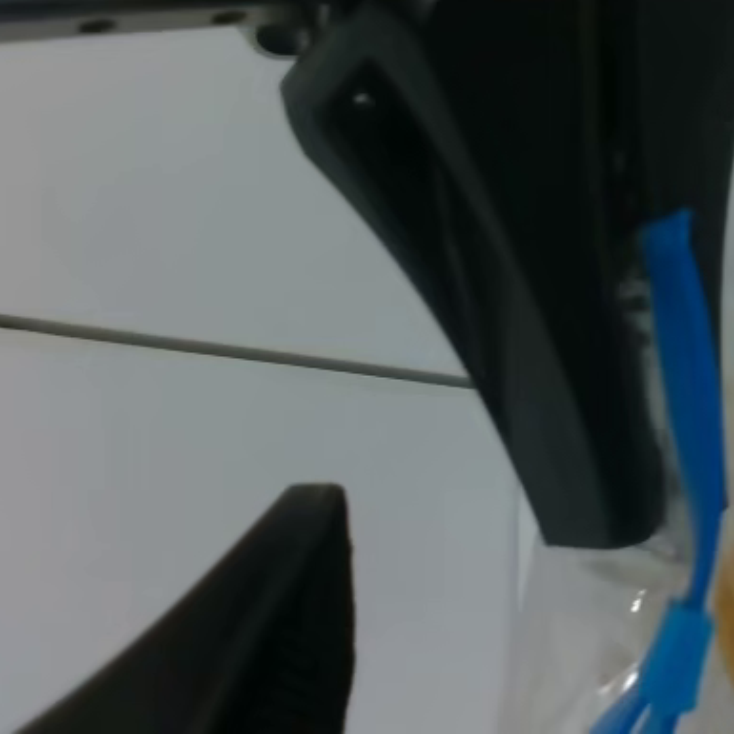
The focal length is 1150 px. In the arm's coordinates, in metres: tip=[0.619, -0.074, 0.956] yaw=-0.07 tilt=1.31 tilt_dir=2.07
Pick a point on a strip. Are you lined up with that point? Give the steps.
Strip: at (685, 372)
Where the gripper would land if lowered straight down: (587, 567)
Error right in the picture ≈ 0.019 m
Error up in the picture ≈ 0.015 m
Picture right, in the arm's axes = (cos(yaw), sin(yaw)) = (cos(-0.07), sin(-0.07)) = (0.998, -0.070)
Picture up, in the arm's axes = (-sin(yaw), cos(yaw)) = (0.070, 0.998)
Move = error right × picture right + error up × picture up = 0.019 × (0.998, -0.070) + 0.015 × (0.070, 0.998) = (0.020, 0.014) m
Target = tip + move = (0.619, -0.074) + (0.020, 0.014) = (0.639, -0.060) m
Distance to move = √(0.020² + 0.014²) = 0.024 m
Lined up (within 0.02 m)? 0.024 ≥ 0.02, so no
